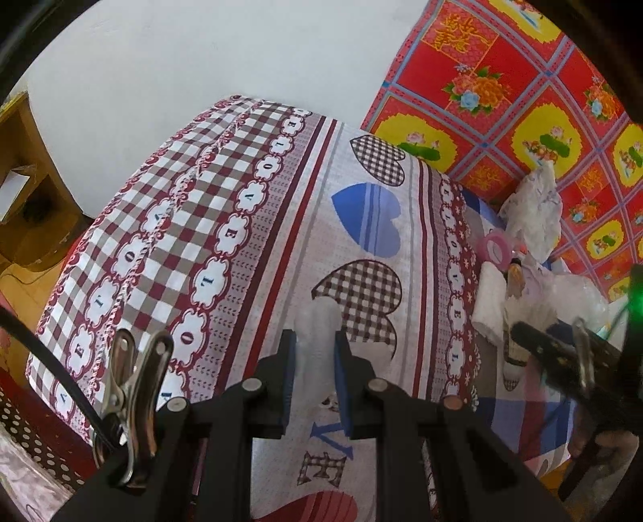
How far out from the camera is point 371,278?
19.3cm

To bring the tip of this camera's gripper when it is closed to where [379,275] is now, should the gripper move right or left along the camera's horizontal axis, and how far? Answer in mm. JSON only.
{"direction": "right", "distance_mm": 54}

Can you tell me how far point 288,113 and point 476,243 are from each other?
277 millimetres

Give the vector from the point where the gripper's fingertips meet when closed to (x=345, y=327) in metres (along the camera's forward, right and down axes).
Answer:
(0.039, 0.023, 0.003)

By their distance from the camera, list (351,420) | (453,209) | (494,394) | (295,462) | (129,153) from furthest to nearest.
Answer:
1. (129,153)
2. (453,209)
3. (494,394)
4. (295,462)
5. (351,420)

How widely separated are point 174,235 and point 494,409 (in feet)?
1.086

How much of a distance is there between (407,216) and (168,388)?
0.251m

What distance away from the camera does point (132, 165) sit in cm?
43.1

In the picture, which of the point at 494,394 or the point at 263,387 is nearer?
the point at 263,387

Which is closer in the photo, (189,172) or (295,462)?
(295,462)

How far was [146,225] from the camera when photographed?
160mm

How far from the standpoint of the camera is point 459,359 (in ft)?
0.602

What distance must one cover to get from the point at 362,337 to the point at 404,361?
0.039m

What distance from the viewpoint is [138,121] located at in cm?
32.0

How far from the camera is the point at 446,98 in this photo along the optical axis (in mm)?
203

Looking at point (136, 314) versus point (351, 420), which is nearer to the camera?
point (351, 420)

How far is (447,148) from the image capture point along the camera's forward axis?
265mm

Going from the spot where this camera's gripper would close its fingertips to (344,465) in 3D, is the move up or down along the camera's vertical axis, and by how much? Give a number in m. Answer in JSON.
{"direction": "down", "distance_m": 0.092}

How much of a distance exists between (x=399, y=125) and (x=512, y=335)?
0.887 feet

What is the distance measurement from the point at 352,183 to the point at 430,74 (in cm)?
16.6

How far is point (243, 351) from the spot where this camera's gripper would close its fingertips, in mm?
47

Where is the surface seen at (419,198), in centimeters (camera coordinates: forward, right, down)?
(25.4, 12.0, -8.4)

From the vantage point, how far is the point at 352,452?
0.132m

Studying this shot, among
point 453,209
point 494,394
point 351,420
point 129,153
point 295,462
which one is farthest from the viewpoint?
point 129,153

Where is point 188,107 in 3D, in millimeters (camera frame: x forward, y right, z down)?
(293, -198, -264)

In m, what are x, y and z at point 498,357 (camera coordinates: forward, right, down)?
(0.197, 0.197, 0.090)

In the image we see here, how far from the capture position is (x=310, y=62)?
215 millimetres
